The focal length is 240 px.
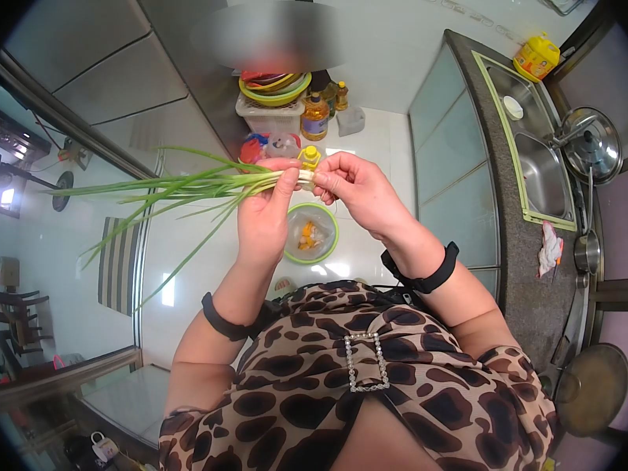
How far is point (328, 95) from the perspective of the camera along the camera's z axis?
114.1cm

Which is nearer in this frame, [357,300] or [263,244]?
[263,244]

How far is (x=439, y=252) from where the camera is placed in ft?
0.857

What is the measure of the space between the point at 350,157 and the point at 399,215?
0.087m

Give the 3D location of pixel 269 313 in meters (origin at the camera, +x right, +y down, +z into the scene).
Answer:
(-0.063, 0.111, 0.326)

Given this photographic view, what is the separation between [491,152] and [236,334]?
0.801m

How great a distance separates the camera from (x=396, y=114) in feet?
4.362

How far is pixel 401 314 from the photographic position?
0.232 metres

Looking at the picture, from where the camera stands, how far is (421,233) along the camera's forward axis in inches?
9.91

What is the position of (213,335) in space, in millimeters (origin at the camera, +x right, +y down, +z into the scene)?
(-129, 128, 271)

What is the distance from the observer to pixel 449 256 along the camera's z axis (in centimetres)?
26.6

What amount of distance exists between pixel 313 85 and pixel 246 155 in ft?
1.662

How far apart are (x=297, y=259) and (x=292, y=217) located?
0.187 m

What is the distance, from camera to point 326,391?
0.167 metres

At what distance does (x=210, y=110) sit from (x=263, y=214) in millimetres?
983

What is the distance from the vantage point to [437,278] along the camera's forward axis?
0.266m

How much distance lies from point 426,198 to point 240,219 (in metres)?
1.066

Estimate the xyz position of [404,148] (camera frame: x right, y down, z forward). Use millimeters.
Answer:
(550, -533, 1328)

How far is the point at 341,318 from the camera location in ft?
0.792
